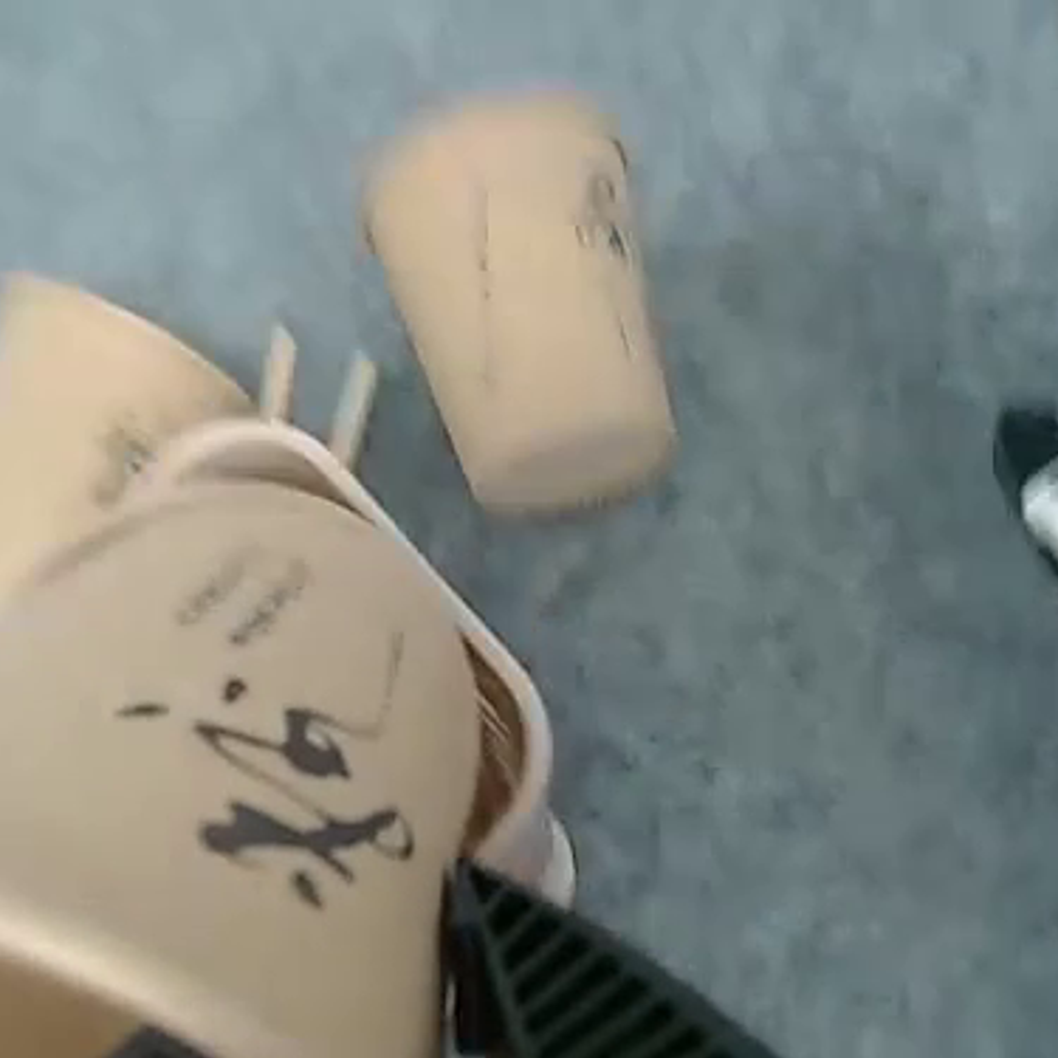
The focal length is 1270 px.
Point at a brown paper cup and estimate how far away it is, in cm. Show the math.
Location: (503, 238)
Edge pixels: (480, 104), (553, 509)
Span in the image = √((553 − 480)² + (509 − 104)²) = 412 px
Real span ≈ 10.2 cm
Distance from the camera = focal length × real span / span in the image = 1270 × 10.2 / 412 = 31.4 cm
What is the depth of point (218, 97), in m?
0.446
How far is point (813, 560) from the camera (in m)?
0.334
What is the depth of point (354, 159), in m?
0.417
